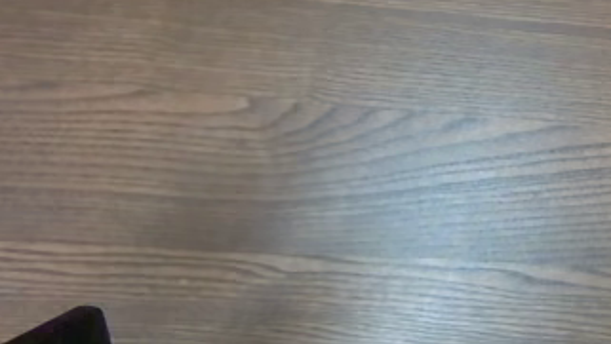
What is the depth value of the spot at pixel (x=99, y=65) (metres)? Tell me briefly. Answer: Depth: 0.522 metres.
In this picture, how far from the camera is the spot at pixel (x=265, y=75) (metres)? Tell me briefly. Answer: It's roughly 0.517 metres from the lens.
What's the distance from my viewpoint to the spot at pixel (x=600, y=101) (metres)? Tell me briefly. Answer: Depth: 0.504 metres.
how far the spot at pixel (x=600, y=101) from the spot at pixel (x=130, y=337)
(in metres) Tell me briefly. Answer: Close to 0.422 metres.
